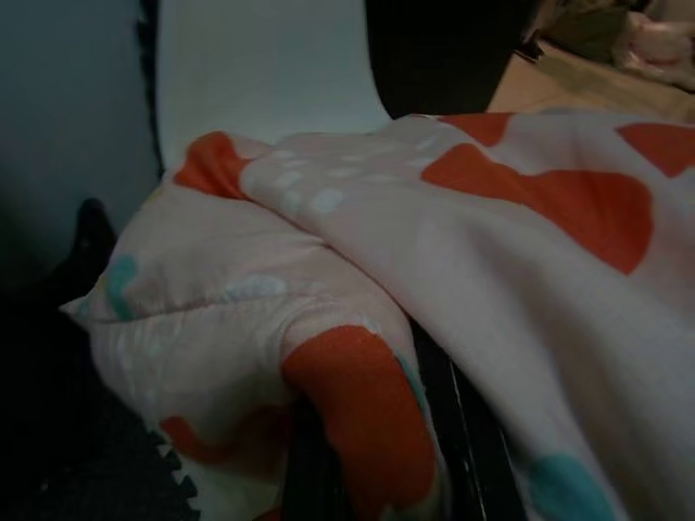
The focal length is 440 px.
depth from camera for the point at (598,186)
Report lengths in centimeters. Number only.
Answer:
10.7
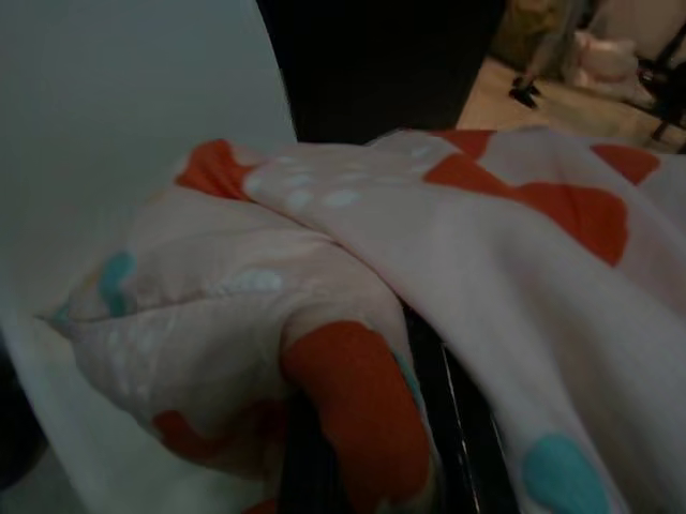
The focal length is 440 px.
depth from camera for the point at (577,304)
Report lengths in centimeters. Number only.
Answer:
7.1
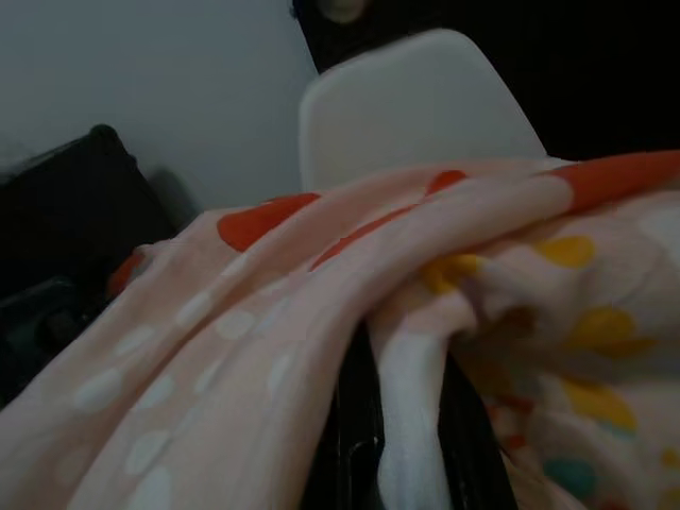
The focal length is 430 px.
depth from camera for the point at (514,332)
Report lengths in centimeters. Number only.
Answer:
8.7
